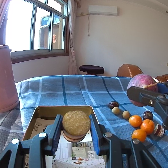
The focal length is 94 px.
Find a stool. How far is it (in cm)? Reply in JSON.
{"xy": [92, 69], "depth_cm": 202.2}
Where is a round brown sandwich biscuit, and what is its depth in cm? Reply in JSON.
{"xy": [76, 125], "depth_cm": 9.9}
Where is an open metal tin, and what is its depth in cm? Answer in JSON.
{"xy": [62, 109], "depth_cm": 24.4}
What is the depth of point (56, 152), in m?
0.162
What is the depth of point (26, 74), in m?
1.185
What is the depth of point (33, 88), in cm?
39.1
